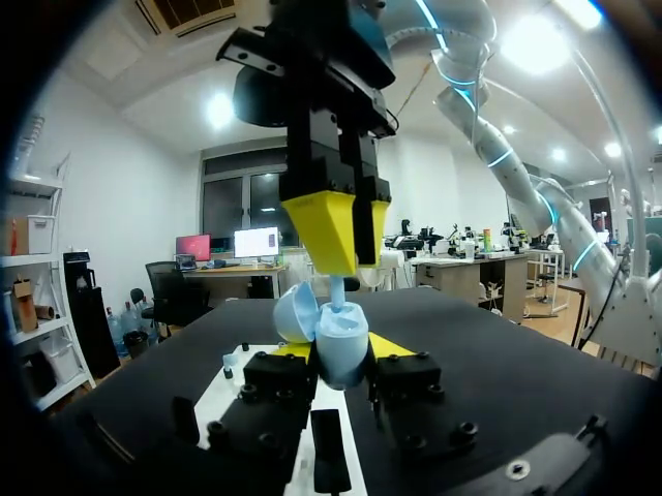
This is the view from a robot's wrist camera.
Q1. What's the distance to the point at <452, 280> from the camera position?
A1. 1.45 meters

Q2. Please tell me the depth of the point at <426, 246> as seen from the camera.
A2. 1.84 meters

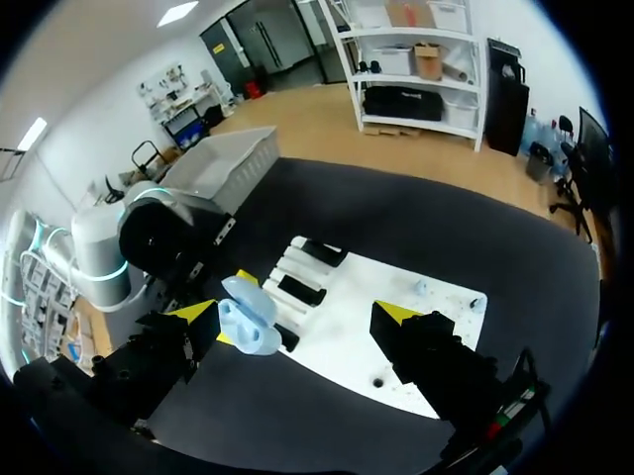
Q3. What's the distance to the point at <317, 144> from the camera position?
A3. 1.85 meters

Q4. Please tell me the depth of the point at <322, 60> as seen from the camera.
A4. 2.66 meters

